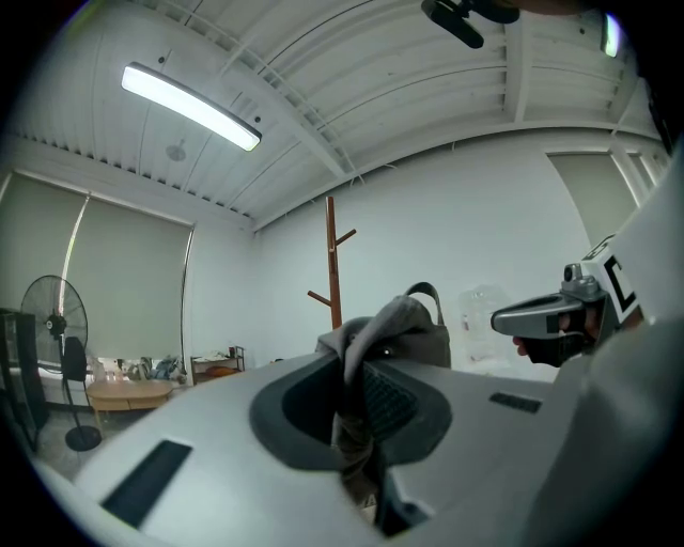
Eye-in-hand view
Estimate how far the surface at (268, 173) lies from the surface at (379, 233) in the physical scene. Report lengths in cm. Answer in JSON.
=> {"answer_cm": 148}
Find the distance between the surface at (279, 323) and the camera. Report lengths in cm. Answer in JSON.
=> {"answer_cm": 198}
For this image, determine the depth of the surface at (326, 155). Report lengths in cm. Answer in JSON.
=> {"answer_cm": 134}
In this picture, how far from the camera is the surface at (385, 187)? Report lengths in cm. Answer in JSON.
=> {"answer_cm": 156}
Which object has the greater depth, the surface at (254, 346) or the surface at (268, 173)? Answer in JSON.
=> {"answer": "surface at (254, 346)"}
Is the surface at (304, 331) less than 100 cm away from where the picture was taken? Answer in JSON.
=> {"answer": false}
